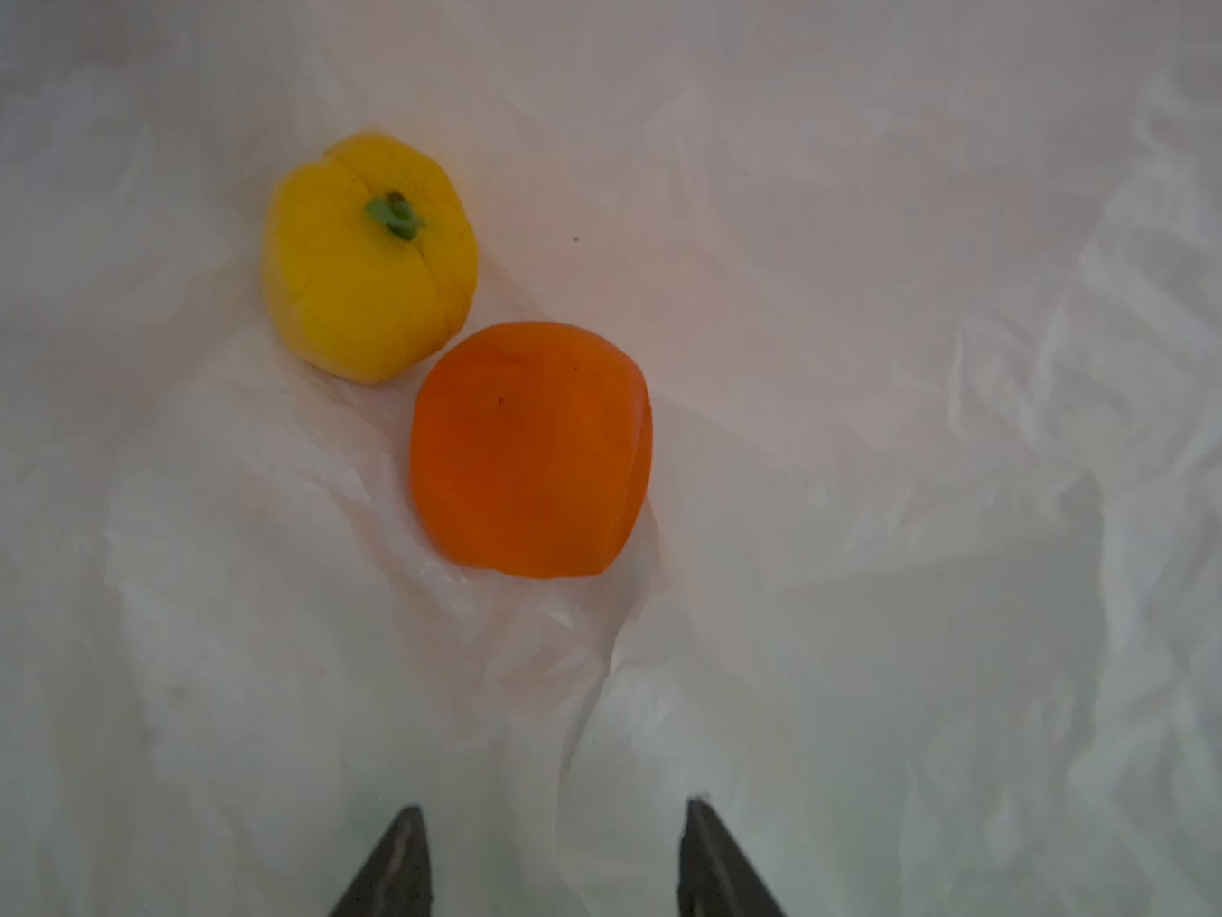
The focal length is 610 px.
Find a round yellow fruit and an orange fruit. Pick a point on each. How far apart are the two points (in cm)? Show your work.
Round yellow fruit: pixel (369, 242), depth ≈ 17.2 cm
Orange fruit: pixel (532, 407), depth ≈ 16.7 cm
Gap across the image ≈ 6.4 cm
Depth gap = 17.2 - 16.7 = 0.5 cm
Distance = sqrt(gap across the image^2 + depth gap^2) = sqrt(6.4^2 + 0.5^2) = 6.4 cm
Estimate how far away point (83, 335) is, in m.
0.166
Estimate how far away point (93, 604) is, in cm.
14.3
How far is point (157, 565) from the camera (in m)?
0.152
